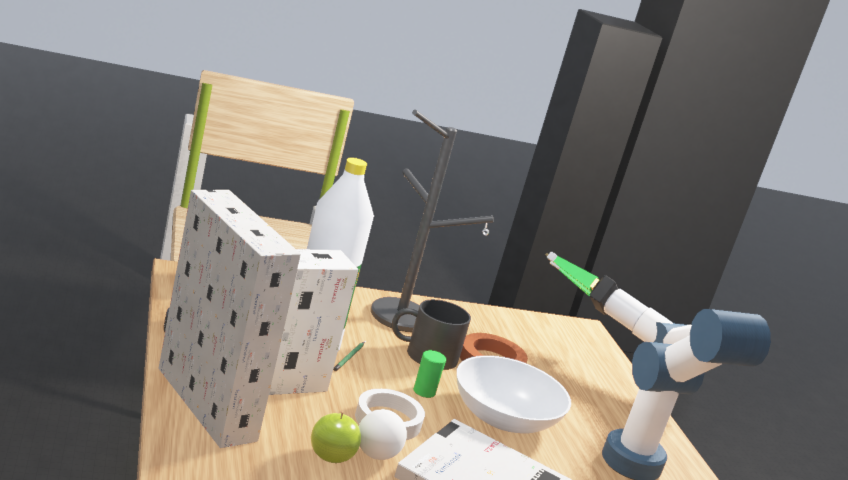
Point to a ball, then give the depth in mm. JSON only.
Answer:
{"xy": [382, 434], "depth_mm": 1358}

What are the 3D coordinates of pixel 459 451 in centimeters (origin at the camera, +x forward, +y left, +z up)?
(142.3, -4.9, -29.2)

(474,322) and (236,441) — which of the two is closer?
(236,441)

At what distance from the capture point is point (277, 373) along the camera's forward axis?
146.4 centimetres

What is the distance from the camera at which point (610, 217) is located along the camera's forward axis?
3618mm

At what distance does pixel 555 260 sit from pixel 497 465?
0.53m

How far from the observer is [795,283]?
16.948ft

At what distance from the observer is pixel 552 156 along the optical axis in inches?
137.36

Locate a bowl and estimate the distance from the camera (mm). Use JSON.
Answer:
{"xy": [511, 394], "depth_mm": 1638}

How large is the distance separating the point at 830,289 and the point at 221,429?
4536 mm

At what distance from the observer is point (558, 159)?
11.275 ft

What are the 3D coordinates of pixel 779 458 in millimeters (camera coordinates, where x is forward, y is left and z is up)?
(3399, -1172, -720)

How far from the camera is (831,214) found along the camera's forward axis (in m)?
6.70

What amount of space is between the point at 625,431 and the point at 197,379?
2.061 ft

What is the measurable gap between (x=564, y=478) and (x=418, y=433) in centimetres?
21.5

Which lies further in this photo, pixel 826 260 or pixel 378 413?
pixel 826 260

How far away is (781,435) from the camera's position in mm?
3558

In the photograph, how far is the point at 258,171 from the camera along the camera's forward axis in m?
4.68

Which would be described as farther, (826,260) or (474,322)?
(826,260)
